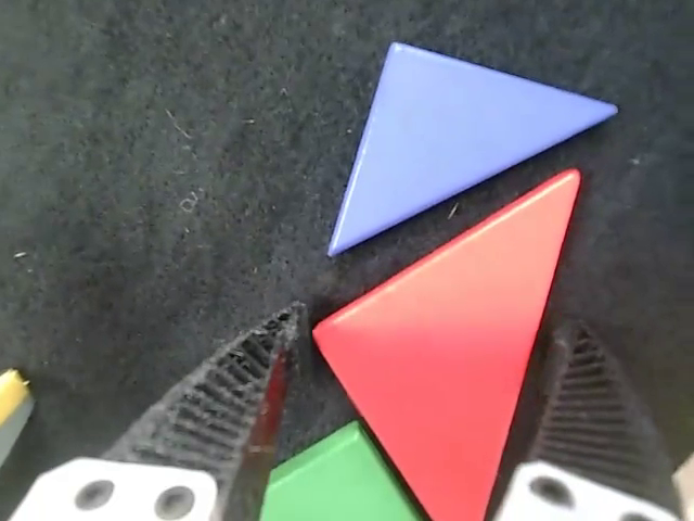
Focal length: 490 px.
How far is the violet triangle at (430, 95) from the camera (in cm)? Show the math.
True size ≈ 3.7 cm
Opposite edges: (404, 43), (474, 184)
Size in the image = √((474 - 404)² + (184 - 43)²) = 157 px
Distance from the camera = focal length × true size / size in the image = 490 × 3.7 / 157 = 11.5 cm
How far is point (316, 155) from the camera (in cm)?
12.8
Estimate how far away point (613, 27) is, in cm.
11.1
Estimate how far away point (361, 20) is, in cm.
12.1
